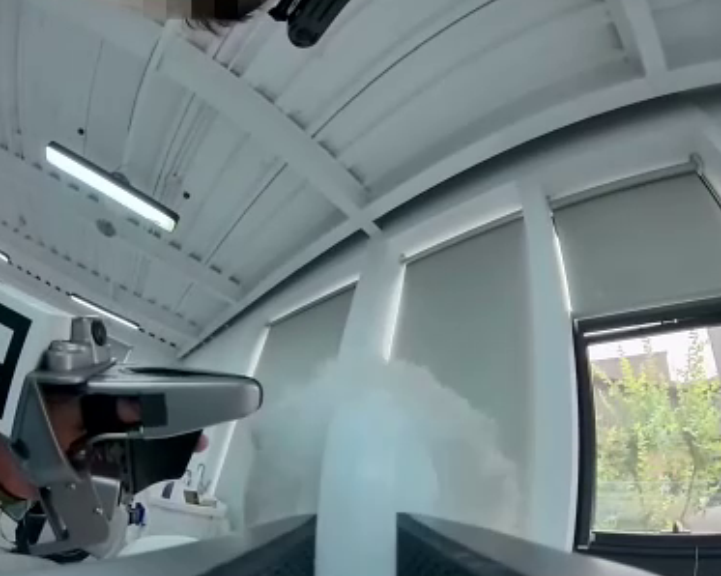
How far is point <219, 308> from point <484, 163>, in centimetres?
About 303.2 cm
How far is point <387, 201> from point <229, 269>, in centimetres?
About 178.1 cm
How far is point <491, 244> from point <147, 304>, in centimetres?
About 402.5 cm
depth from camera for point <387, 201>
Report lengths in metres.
About 1.688 m
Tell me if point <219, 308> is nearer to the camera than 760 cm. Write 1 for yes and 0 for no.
1
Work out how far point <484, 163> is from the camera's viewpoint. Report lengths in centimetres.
About 153.1 cm
